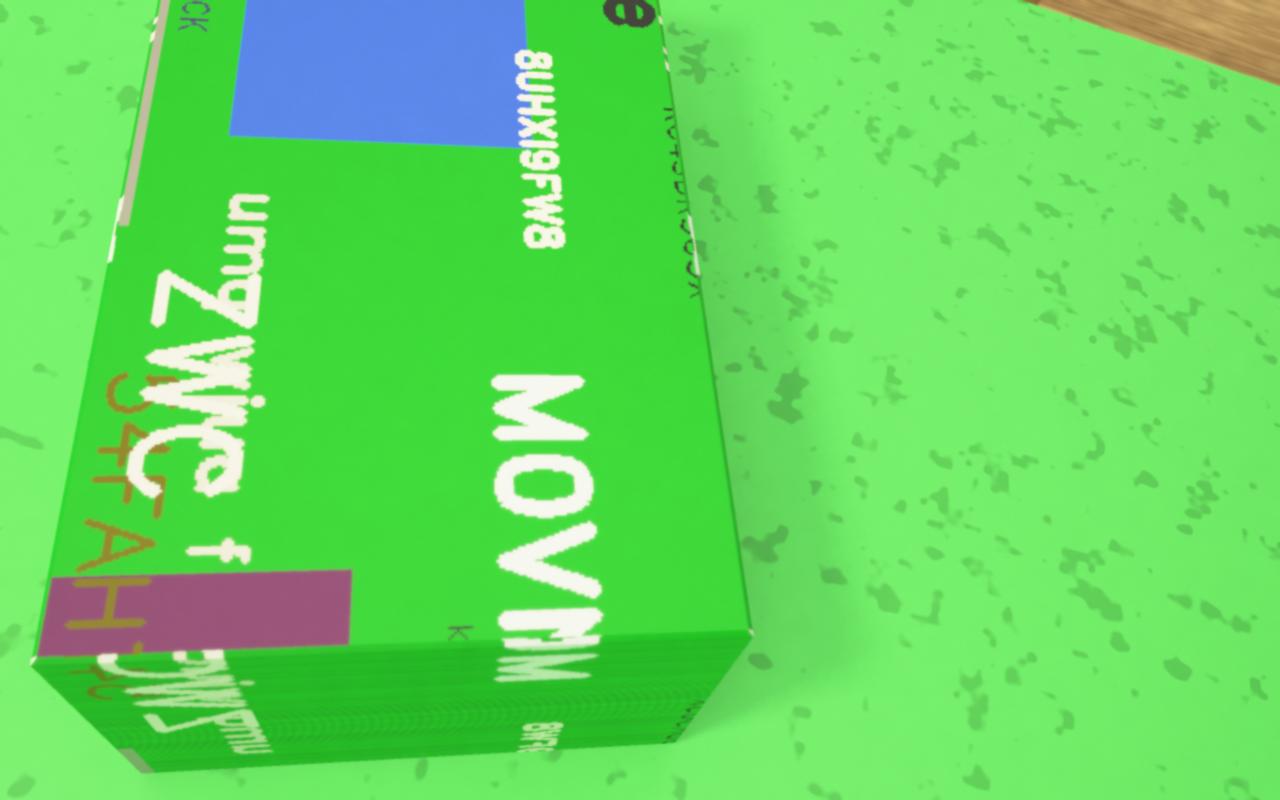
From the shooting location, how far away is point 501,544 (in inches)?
5.95

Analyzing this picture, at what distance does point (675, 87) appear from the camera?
291mm

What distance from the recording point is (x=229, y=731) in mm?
167

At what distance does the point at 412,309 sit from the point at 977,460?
5.38 inches

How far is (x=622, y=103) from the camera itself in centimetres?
19.9

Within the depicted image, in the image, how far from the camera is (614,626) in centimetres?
14.8

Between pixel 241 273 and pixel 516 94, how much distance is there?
0.196 ft

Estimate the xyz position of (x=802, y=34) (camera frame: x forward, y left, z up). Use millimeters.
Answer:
(310, -46, 103)

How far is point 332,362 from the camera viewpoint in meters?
0.162

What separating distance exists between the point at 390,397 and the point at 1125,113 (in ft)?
0.812

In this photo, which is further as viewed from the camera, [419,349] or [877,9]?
[877,9]

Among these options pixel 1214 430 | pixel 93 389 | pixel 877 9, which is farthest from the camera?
pixel 877 9

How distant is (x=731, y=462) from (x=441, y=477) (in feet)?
0.304

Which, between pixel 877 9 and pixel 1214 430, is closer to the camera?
pixel 1214 430

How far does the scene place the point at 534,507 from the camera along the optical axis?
15.5cm

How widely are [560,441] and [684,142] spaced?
0.142m

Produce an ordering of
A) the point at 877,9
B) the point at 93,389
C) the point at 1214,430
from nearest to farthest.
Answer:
the point at 93,389
the point at 1214,430
the point at 877,9

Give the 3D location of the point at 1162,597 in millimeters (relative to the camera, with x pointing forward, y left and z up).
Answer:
(234, -112, -42)

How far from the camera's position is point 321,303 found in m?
0.167

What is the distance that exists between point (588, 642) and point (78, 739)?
0.100 meters

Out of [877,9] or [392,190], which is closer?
[392,190]

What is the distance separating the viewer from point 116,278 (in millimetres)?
163

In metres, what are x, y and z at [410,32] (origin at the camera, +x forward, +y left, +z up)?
(0.199, 0.042, 0.067)
